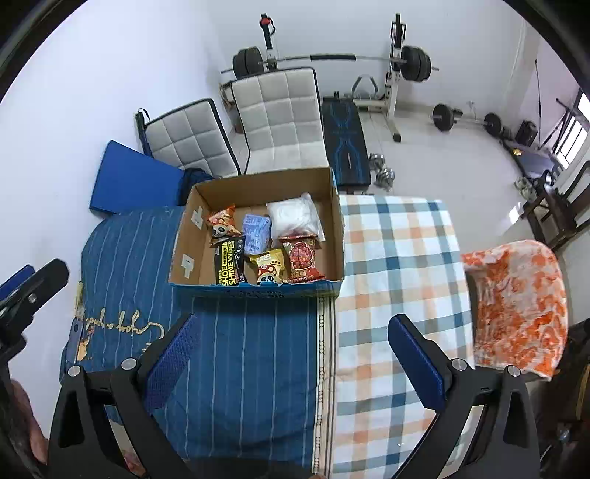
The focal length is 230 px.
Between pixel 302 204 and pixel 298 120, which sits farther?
pixel 298 120

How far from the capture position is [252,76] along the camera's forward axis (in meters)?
0.781

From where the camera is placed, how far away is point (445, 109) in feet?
4.591

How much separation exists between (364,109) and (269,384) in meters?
2.207

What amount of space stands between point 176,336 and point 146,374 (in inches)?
0.99

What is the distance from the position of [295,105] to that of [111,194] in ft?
2.858

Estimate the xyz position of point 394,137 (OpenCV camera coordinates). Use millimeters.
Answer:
(804, -895, 1564)

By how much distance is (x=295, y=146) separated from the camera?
42.43 inches

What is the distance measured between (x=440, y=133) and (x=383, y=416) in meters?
2.193

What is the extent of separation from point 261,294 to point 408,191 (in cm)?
131.9

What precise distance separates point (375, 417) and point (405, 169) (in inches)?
61.43

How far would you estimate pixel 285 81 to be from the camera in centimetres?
80.3

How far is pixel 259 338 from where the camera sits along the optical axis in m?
0.431

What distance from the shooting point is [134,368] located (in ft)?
0.198

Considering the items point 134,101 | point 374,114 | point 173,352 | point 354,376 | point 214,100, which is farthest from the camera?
point 374,114

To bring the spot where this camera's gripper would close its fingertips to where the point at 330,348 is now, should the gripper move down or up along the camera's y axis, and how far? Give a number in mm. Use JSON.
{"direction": "down", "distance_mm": 154}

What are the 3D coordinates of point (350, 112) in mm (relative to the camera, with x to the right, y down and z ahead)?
(425, -1049, 1497)

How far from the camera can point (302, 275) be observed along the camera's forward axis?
0.439 m

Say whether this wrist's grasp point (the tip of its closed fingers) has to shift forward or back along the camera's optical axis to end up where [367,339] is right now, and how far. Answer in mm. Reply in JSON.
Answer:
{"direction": "forward", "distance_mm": 271}

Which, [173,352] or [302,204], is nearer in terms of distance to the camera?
[173,352]

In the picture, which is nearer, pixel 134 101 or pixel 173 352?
pixel 173 352

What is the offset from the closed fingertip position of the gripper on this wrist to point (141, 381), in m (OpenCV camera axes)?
(-0.057, 0.012, -0.071)

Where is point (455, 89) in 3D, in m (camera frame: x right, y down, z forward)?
(1.551, -1.539, 1.365)

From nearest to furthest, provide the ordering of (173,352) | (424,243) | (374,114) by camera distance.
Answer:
(173,352)
(424,243)
(374,114)

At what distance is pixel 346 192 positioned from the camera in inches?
54.34

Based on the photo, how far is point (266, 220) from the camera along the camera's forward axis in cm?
49.7

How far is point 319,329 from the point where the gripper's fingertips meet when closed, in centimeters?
32.1
